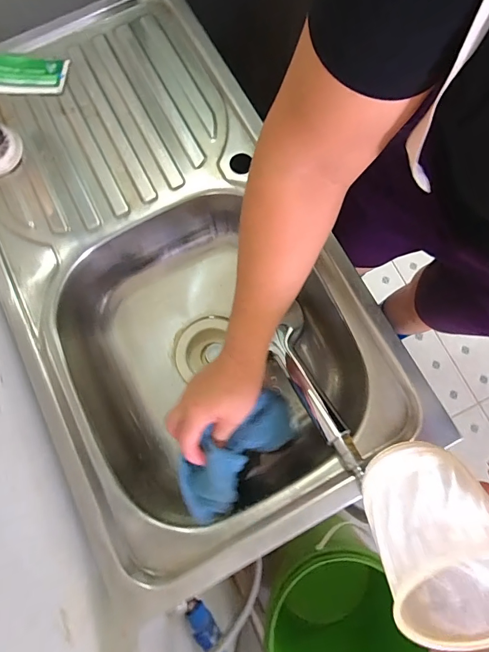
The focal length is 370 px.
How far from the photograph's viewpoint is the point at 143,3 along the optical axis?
493mm

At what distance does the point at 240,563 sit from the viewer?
1.330 feet

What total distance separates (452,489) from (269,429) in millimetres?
206

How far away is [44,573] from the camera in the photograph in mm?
375

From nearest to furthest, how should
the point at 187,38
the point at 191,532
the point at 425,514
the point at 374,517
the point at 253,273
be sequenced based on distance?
1. the point at 425,514
2. the point at 374,517
3. the point at 253,273
4. the point at 191,532
5. the point at 187,38

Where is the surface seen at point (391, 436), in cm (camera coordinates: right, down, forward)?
(15.9, 11.5, 42.8)

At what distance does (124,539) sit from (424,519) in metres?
0.297

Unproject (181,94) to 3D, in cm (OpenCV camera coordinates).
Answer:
(-8.8, -32.7, 48.6)

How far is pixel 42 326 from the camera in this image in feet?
1.469

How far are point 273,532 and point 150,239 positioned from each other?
388 millimetres

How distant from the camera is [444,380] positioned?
1111 mm

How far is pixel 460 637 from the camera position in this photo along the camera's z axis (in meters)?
0.289

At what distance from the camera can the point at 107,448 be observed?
0.474 metres

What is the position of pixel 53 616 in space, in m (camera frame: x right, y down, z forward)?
(-0.172, 0.255, 0.364)

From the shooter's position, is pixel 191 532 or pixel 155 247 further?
pixel 155 247

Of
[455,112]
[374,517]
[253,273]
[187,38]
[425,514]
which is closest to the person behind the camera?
[455,112]

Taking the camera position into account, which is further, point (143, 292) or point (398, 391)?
point (143, 292)

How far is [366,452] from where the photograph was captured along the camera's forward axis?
427 mm

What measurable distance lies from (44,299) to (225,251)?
25.1 centimetres

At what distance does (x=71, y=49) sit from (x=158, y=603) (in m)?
0.685

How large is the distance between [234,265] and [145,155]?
0.650 ft

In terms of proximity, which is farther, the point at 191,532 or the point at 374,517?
the point at 191,532

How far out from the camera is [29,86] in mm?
478
